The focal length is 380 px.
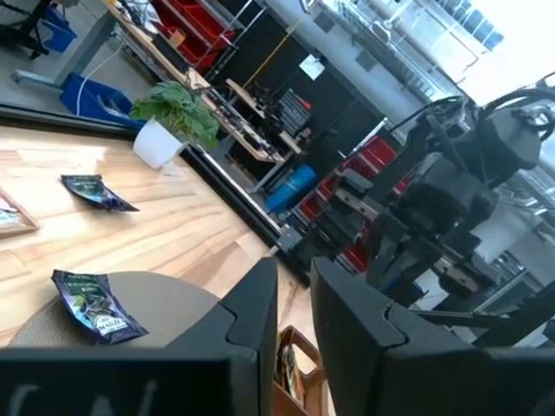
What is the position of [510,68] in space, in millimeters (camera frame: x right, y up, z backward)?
(2163, 1295, -3562)

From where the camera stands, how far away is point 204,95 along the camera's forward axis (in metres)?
2.10

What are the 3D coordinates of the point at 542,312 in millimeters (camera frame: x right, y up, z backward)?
(474, -188, -684)

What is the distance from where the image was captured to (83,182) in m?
0.43

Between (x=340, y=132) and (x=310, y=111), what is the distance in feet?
1.49

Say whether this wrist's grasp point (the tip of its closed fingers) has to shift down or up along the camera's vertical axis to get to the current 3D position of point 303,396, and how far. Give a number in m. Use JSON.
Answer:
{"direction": "down", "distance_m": 0.178}

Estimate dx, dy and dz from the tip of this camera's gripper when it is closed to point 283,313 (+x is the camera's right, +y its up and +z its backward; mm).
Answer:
(4, -144, -471)

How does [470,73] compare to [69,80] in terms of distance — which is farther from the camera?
[470,73]

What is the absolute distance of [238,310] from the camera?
0.07 m

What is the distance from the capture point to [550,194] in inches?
160.00

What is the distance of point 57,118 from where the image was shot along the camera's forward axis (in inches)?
18.44

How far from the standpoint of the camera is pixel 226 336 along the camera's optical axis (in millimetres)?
61

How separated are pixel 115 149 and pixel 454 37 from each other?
168.67 inches

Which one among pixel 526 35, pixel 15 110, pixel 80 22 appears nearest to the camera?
pixel 15 110

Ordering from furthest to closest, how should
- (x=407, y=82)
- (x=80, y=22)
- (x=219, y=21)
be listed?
(x=219, y=21) → (x=407, y=82) → (x=80, y=22)

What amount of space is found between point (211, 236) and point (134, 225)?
163mm

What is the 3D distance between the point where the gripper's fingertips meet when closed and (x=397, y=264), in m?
0.28

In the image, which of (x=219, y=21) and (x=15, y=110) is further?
(x=219, y=21)

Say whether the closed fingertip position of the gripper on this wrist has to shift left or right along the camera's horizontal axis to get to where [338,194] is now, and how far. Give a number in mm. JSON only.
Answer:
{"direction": "right", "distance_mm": 62}

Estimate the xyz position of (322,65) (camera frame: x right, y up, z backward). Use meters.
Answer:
(0.540, 1.749, -4.625)

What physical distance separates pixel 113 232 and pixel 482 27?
4065 mm

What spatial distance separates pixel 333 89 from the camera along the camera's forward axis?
460.8 cm

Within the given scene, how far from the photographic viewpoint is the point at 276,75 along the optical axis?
4.71 m

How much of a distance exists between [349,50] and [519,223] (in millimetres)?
2749

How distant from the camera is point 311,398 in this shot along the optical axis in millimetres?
382

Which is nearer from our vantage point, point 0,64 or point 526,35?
point 0,64

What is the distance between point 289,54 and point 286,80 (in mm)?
315
